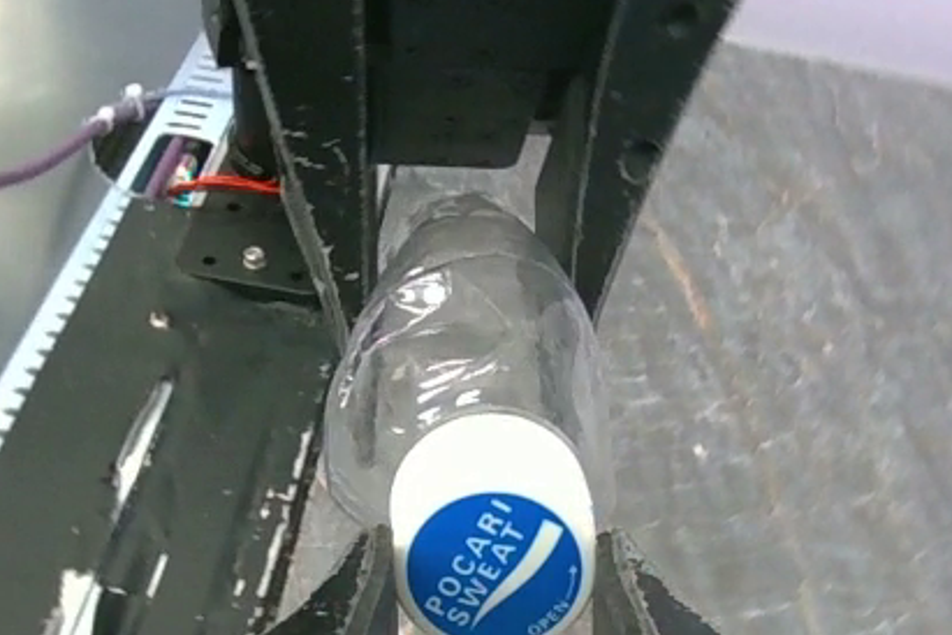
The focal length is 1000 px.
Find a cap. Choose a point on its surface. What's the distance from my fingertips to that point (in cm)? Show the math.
Where the fingertips would meet: at (500, 547), depth ≈ 15.0 cm
Cap: at (492, 522), depth ≈ 13.8 cm
Forward = object depth − fingertip depth = 13.8 − 15.0 = -1.2 cm
Right of the fingertips ≈ -0.1 cm
Down from the fingertips ≈ -0.5 cm
Total distance = √(forward² + right² + down²) = √((-1.2)² + (-0.1)² + (-0.5)²) = 1.3 cm
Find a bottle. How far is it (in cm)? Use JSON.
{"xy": [464, 402], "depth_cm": 16.4}
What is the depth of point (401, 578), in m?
0.135
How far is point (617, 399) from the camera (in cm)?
45.2
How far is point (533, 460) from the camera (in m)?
0.144
